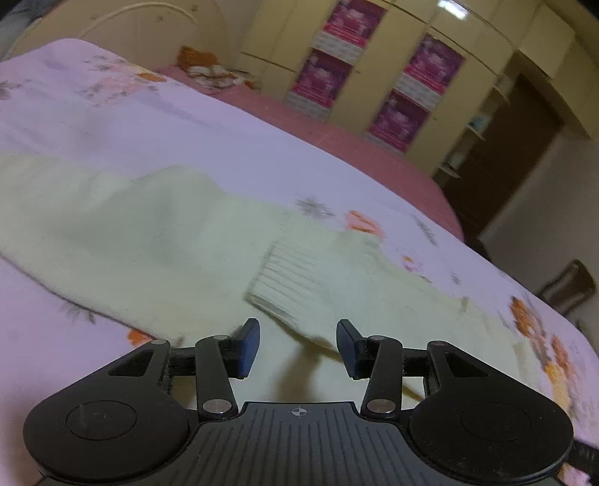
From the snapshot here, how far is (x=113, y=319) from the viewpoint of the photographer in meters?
0.112

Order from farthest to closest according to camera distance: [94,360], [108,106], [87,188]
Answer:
[108,106], [87,188], [94,360]

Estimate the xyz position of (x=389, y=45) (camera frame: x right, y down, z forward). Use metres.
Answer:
(0.714, -1.718, 1.653)

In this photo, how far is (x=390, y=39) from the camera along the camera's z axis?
162.3 centimetres

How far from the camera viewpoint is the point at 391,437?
0.050m

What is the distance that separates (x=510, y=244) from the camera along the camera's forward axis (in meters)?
2.465

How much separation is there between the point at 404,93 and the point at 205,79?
5.134 ft

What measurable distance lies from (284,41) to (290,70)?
11.11 inches

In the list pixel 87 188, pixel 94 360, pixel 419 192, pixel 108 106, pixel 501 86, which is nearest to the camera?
pixel 94 360

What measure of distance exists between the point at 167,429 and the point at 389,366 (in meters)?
0.067

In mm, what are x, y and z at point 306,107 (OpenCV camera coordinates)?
(51, -1300, 2130)

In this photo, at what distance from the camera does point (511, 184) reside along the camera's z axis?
2410 millimetres

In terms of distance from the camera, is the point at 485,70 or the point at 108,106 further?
the point at 485,70

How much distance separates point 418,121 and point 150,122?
2.382 m

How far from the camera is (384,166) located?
1.447 metres

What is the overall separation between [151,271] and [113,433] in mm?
110

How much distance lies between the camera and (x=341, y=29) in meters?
1.640

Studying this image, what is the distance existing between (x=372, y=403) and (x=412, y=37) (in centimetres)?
251.9

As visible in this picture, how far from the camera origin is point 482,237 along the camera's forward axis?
9.538 feet

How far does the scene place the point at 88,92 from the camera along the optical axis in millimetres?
226

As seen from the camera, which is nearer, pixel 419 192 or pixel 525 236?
pixel 419 192

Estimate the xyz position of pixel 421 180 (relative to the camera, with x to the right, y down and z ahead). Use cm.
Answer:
(79.0, -51.8, 164.7)
